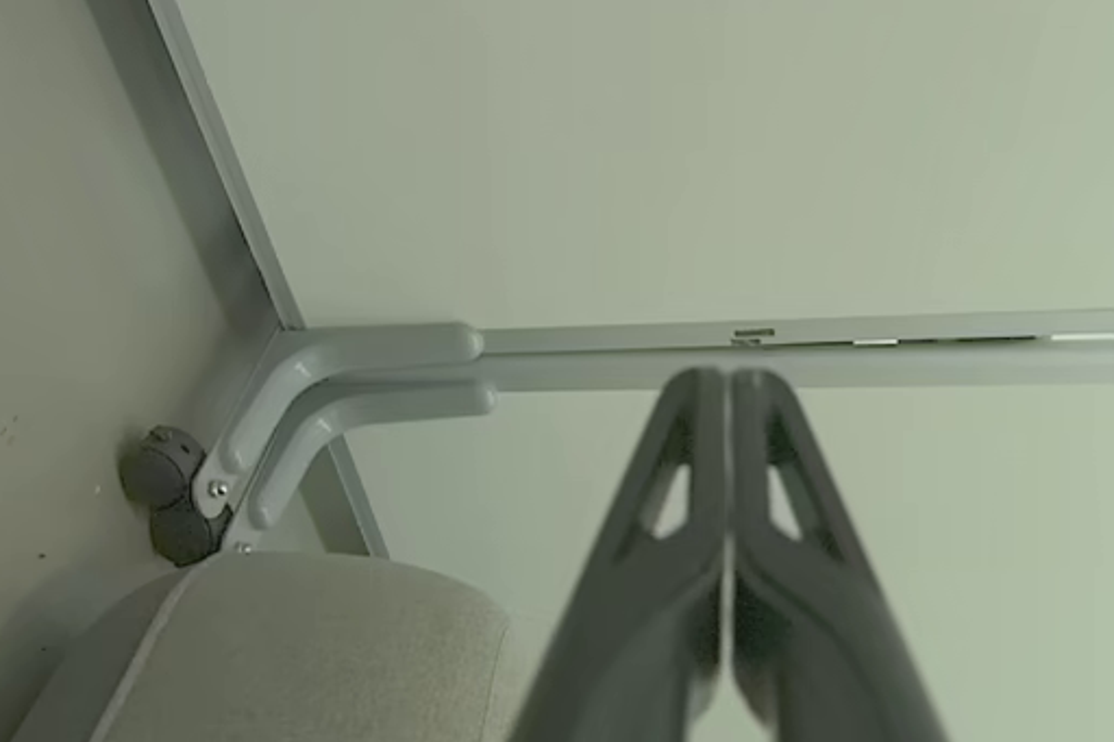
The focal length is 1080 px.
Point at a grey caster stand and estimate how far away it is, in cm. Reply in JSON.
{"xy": [331, 381], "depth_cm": 97.9}
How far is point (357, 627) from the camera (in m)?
0.676
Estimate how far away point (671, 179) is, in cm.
84.8
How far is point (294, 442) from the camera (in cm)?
95.1
